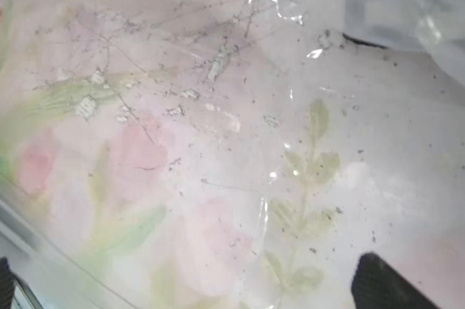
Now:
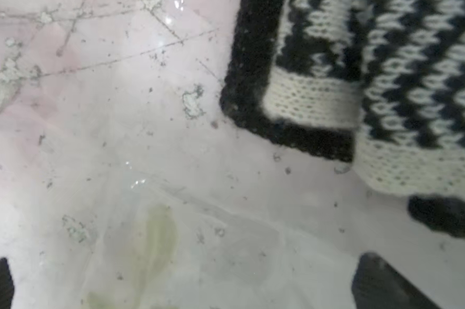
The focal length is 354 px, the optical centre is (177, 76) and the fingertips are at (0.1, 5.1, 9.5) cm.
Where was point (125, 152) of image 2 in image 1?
[290, 76]
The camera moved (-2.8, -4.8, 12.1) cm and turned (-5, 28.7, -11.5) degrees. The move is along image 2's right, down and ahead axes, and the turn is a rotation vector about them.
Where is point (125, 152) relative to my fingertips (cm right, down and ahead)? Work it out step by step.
Same point in image 1: (290, 76)
Lens distortion: small
With the camera's turn undone = (290, 76) rotated by (5, -28.7, 11.5) degrees = (110, 49)
Disparity in y = 49 - 152 = -103 px
Pixels from centre = 49 - 76 = -27 px
Depth = (focal length · move down - pixels from centre · move ahead) / disparity = (354 · (-4.8) - (-27) · 12.1) / (-103) = (-1699.2 - (-326.7)) / (-103) = -1372.5 / (-103) = 13.3 cm
Right of the camera ≈ -2.0 cm
Down from the camera ≈ 2.7 cm
From the fingertips = (right, down, depth) - fingertips = (-2.0, 2.7, 13.3) - (0.1, 5.1, 9.5) = (-2.1, -2.4, 3.8) cm
Would the fingertips close on that exact spot? no
